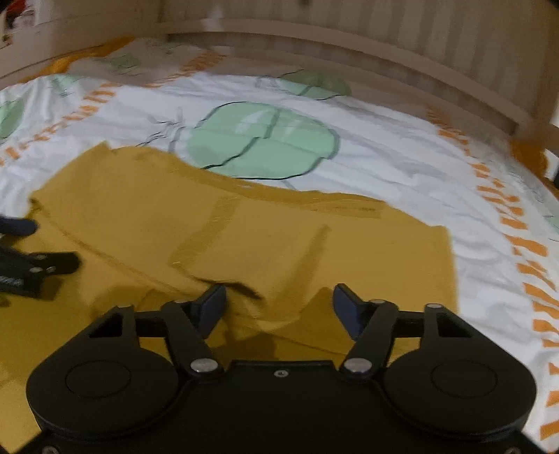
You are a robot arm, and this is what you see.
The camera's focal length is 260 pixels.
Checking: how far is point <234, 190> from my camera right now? 23.7 centimetres
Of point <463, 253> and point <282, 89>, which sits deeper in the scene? point <282, 89>
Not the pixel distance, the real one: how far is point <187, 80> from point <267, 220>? 63.3 centimetres
